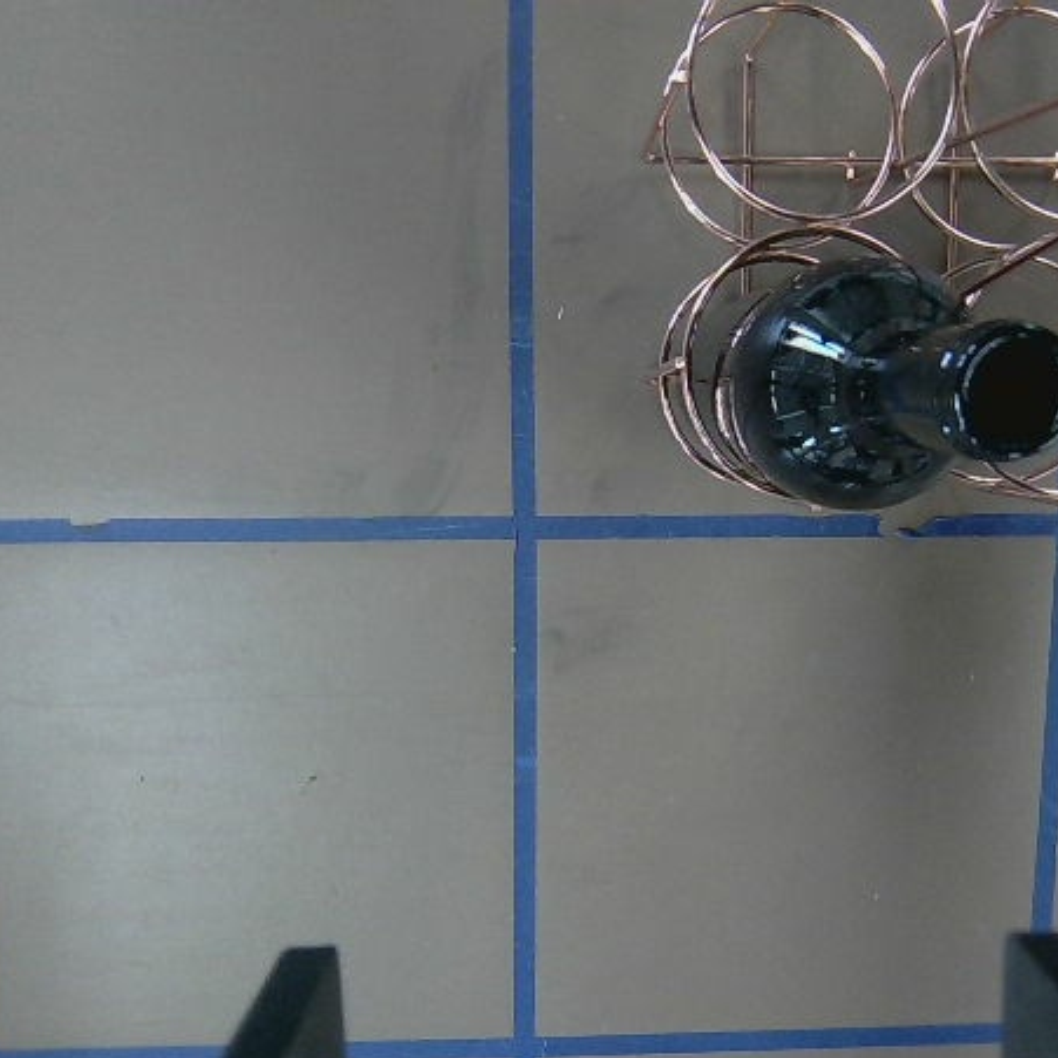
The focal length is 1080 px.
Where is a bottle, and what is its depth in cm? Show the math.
Position in the image: (857, 376)
Edge pixels: (851, 261), (932, 481)
Span in the image = √((932 − 851)² + (481 − 261)²) = 234 px
True span ≈ 6.5 cm
Distance from the camera = focal length × true span ÷ span in the image = 1080 × 6.5 ÷ 234 = 30.0 cm
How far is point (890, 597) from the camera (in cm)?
47.5
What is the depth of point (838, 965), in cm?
49.7
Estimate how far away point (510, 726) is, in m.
0.475
